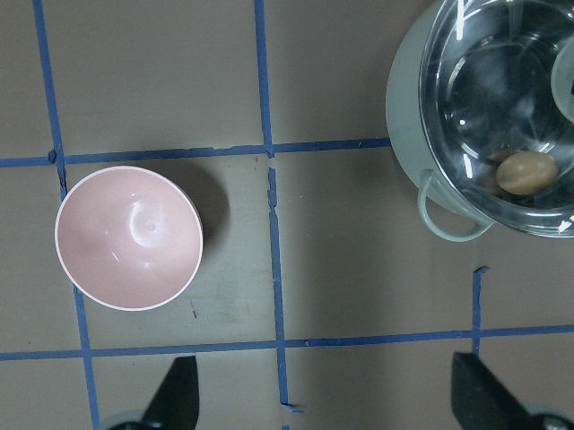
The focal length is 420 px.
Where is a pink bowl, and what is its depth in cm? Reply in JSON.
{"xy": [128, 233], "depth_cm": 47.5}
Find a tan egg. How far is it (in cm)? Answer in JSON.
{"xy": [526, 172], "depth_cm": 36.1}
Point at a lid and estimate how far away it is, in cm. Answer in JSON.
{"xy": [497, 82], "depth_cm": 41.7}
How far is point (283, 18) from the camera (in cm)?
44.7
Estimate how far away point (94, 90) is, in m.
0.46
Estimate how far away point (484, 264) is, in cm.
49.3
